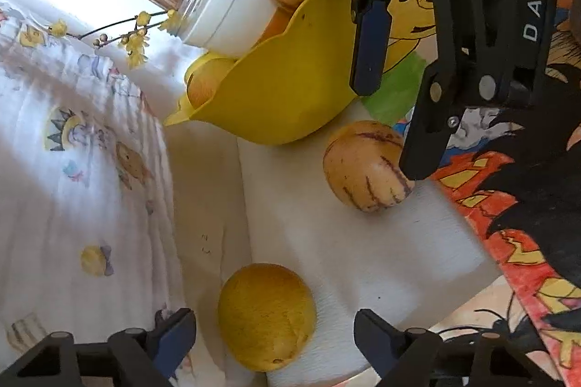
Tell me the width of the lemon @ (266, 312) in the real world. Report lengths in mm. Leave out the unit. 52
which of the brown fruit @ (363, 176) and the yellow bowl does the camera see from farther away yellow bowl
